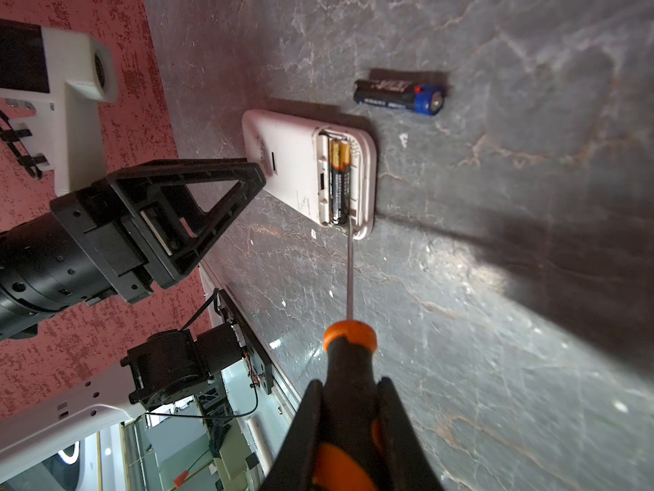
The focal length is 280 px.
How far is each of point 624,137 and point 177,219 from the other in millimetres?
203

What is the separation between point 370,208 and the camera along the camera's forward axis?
5.62 inches

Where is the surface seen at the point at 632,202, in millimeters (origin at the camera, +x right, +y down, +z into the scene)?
(80, -10, 66)

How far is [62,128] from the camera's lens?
161 mm

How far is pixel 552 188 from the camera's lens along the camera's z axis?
0.08 meters

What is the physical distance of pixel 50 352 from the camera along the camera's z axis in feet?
1.99

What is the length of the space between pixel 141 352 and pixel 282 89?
386 mm

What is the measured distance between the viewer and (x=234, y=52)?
0.760 ft

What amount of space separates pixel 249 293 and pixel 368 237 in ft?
0.94

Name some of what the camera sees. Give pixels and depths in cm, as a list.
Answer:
- black-and-gold seated battery (339, 182): 14.4 cm

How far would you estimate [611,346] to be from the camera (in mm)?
78

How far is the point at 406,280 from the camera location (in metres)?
0.14

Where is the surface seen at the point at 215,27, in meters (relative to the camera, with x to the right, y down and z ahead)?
(-0.099, -0.182, 0.249)

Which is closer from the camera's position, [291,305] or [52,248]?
[52,248]

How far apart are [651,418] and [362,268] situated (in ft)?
0.40

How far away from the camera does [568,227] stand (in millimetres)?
79

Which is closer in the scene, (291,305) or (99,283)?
(99,283)

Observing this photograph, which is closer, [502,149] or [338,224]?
[502,149]
